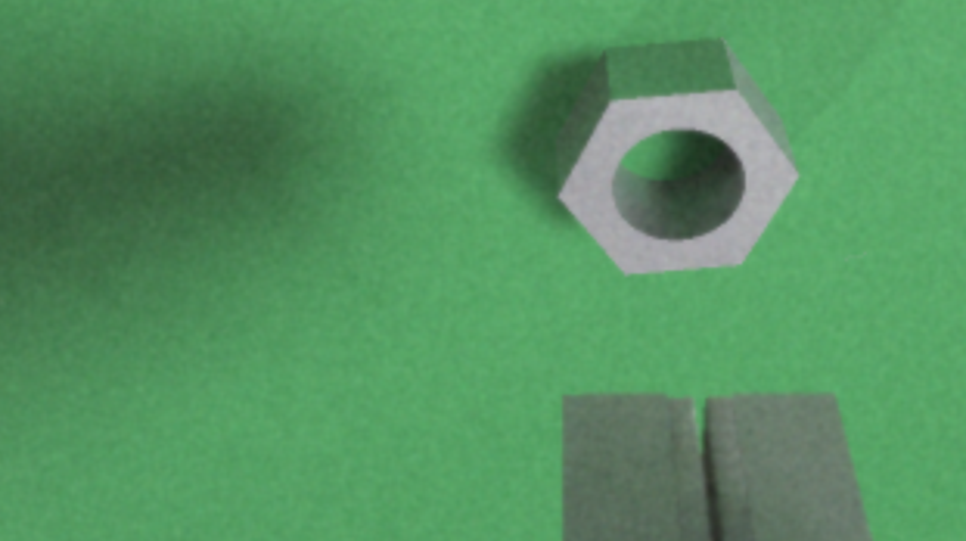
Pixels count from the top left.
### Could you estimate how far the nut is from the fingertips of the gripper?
6.9 centimeters.

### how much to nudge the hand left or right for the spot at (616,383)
0.3 centimeters left.

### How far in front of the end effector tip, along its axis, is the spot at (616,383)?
7.4 centimeters.

